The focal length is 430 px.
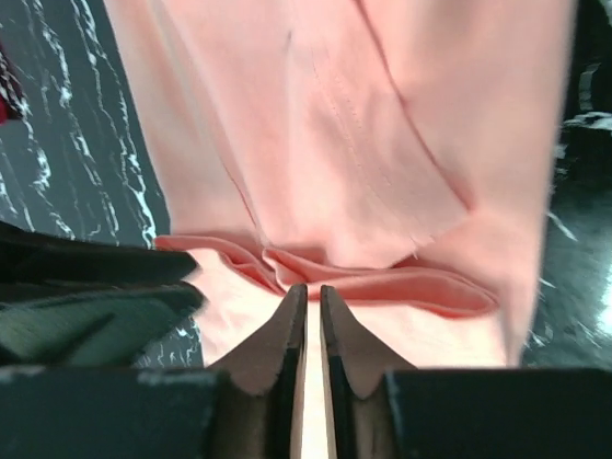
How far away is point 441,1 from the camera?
0.141 metres

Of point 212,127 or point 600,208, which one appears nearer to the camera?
point 600,208

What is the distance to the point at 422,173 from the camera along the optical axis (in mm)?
162

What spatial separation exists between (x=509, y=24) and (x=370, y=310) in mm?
116

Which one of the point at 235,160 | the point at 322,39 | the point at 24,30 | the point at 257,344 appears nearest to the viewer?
the point at 257,344

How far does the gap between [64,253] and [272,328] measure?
0.435 feet

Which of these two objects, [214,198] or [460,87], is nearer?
[460,87]

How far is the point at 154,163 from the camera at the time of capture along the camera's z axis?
273mm

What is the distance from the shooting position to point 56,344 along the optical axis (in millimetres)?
169

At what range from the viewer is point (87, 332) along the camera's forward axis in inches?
6.77

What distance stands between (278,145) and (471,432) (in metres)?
0.177

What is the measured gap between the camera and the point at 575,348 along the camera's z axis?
0.165 m

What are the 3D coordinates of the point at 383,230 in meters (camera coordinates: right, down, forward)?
(0.032, 0.000, 0.175)

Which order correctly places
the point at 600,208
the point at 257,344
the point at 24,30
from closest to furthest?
the point at 257,344, the point at 600,208, the point at 24,30

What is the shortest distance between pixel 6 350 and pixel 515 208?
0.643 ft

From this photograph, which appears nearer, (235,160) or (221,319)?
(235,160)

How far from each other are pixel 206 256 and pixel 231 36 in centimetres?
12.1

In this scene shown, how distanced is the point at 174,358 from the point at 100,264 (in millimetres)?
235

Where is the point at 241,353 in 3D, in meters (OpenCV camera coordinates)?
(-0.013, 0.025, 0.087)

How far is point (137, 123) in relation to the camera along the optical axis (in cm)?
28.4

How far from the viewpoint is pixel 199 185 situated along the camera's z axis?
25.8 cm

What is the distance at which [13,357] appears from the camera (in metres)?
0.165

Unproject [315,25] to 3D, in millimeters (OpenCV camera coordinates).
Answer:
(4, -77, 162)
